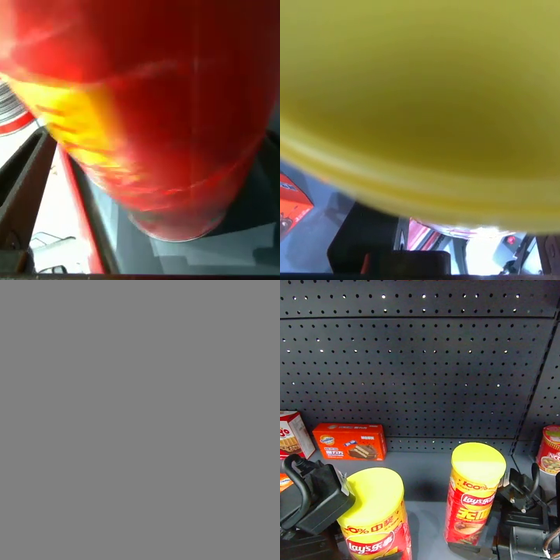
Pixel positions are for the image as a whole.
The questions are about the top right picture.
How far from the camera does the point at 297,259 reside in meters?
0.21

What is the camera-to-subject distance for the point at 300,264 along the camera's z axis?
208 millimetres

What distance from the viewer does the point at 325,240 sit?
0.21 m

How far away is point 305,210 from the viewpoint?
21.9 centimetres

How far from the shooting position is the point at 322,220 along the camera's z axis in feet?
0.72
